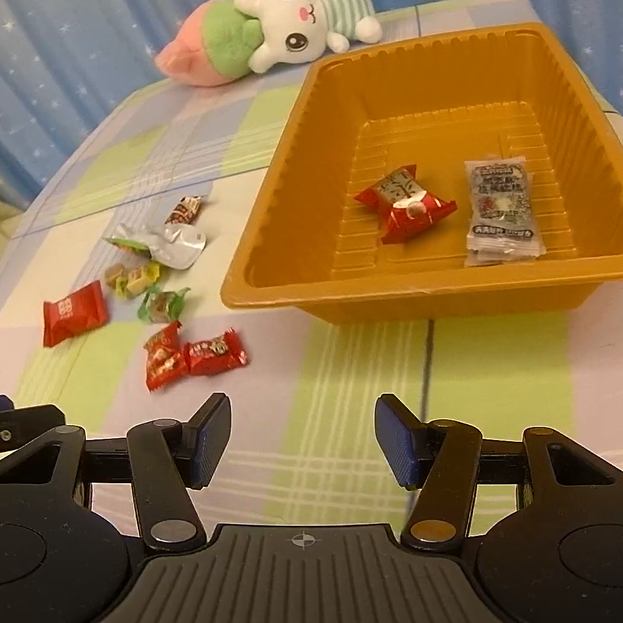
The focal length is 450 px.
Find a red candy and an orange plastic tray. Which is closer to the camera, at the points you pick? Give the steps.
Red candy: pixel (222, 353), depth ≈ 27.3 cm
Orange plastic tray: pixel (437, 102), depth ≈ 35.2 cm
Comparison: 27.3 < 35.2
Closer: red candy
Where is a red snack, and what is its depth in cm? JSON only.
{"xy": [78, 313], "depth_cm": 35.6}
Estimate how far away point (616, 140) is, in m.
0.18
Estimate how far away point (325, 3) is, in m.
0.50
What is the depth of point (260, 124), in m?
0.47
